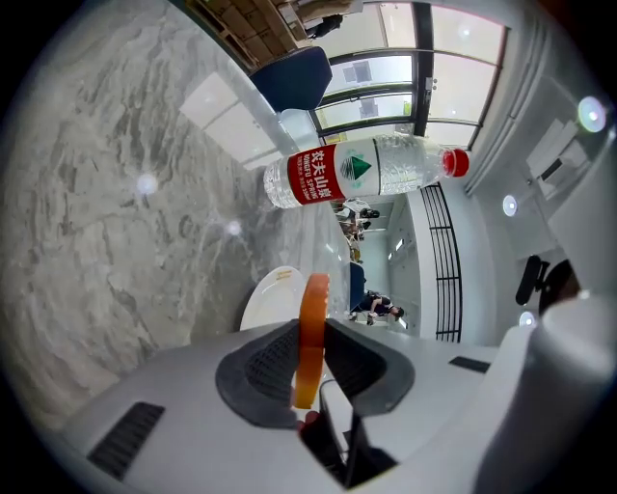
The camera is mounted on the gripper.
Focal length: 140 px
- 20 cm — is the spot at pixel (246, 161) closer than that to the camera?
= Yes
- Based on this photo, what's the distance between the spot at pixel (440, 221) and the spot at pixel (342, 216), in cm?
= 323.9
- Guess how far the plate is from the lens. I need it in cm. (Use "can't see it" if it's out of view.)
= 15.9
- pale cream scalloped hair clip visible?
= No
